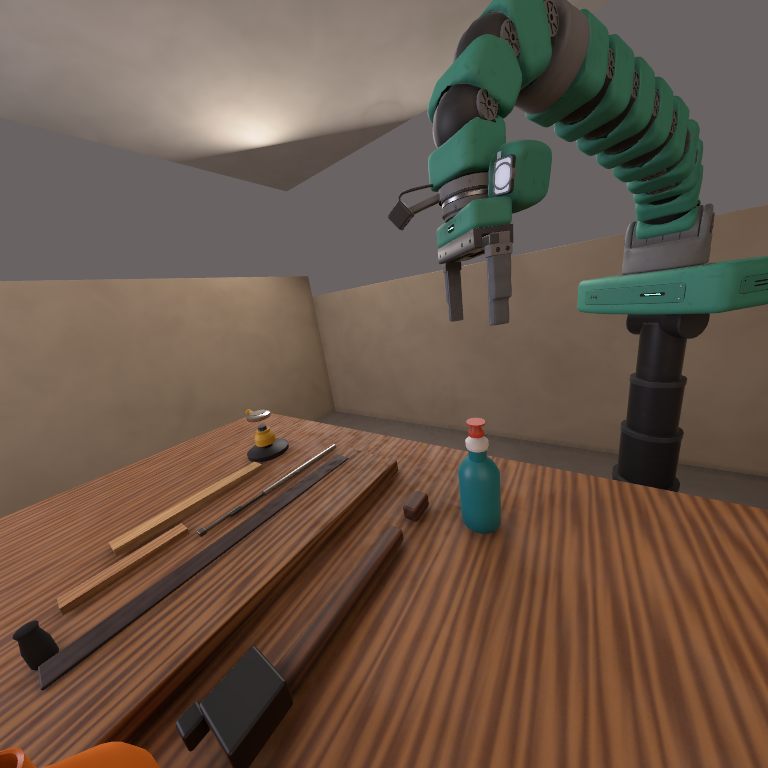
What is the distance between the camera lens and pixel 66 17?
1.02m

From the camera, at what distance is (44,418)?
1528mm

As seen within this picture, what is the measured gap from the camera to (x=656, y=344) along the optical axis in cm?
77.8

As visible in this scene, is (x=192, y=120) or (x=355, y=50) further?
(x=192, y=120)

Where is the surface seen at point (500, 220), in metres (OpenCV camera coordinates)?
(0.125, -0.175, 0.302)

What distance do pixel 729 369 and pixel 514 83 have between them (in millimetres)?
1952

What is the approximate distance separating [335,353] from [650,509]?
2784mm

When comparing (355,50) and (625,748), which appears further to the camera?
(355,50)

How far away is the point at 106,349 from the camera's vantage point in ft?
5.61

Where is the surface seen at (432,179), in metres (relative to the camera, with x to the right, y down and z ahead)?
(0.058, -0.246, 0.338)

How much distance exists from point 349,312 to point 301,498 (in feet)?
7.81

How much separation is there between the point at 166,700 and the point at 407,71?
233.9cm

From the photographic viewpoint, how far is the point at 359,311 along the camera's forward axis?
264.1 centimetres

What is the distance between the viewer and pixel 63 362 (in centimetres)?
157.3

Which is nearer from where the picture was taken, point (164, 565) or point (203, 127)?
point (164, 565)

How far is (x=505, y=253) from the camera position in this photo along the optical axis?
0.30 m

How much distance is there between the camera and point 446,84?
0.30 meters

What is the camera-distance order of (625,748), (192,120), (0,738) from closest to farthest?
(625,748) → (0,738) → (192,120)

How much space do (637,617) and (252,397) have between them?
2600 millimetres

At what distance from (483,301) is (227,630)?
206.5 centimetres

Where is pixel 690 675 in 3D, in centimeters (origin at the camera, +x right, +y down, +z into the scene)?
(27.0, 25.7, 24.8)

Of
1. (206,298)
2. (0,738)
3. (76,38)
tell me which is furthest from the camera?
(206,298)

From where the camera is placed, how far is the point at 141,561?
1.503 feet
